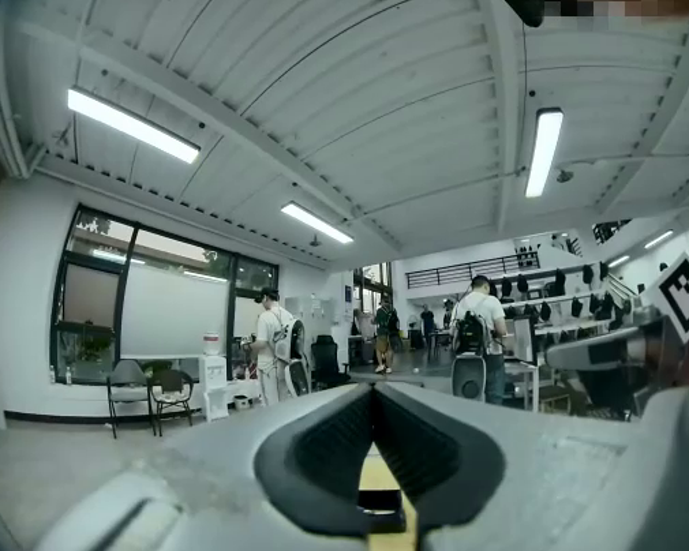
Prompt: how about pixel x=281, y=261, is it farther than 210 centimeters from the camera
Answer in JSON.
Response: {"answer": true}

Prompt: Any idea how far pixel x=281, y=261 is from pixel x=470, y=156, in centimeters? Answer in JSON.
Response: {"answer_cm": 358.4}

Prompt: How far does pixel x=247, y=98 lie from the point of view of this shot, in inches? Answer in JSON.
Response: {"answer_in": 47.4}

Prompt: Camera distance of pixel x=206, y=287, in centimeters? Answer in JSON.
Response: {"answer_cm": 300.1}

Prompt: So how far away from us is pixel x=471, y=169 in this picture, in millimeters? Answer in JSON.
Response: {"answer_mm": 1856}

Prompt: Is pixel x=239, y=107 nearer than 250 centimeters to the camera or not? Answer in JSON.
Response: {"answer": true}

